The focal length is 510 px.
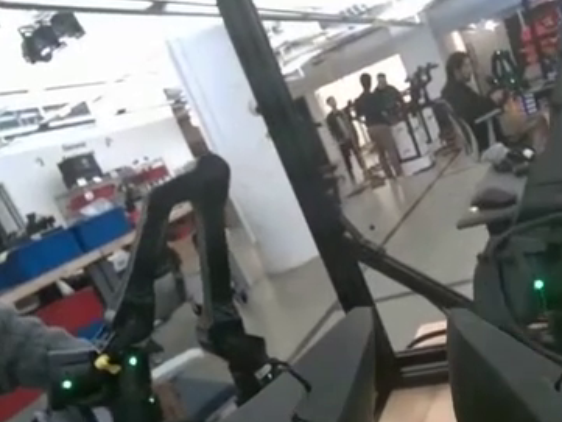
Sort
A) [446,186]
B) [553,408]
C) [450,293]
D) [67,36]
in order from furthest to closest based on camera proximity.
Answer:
[67,36], [446,186], [450,293], [553,408]

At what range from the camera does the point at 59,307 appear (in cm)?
320.1

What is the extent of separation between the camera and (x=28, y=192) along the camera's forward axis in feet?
15.675

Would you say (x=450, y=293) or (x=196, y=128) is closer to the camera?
(x=450, y=293)

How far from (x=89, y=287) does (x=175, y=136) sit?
5.694 feet

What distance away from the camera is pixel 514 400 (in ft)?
0.210

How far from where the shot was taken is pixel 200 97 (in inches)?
178.01

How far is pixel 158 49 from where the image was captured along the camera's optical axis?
449.7cm

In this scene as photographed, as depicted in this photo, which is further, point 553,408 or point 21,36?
point 21,36

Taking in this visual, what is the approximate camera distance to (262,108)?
0.645m

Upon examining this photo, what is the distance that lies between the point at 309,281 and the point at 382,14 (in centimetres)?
223.0

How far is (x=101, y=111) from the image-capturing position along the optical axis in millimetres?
4688

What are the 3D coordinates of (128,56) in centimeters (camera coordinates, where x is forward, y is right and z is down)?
(457.7, -125.4, -129.3)

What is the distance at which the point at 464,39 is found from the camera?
3605 mm

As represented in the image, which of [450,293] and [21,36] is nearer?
[450,293]

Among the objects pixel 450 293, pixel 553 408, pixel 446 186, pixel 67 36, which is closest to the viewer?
pixel 553 408

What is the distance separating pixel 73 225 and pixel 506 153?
2862mm

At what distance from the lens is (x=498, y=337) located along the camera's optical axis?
0.274 ft

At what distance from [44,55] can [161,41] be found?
93.8 cm

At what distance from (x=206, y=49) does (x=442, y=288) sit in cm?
414.3

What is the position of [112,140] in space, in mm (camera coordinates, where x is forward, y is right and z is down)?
(4720, -1433, -602)

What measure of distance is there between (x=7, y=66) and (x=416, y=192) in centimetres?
351.8

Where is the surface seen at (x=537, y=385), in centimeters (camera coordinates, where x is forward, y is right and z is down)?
(6.4, 3.6, 2.4)
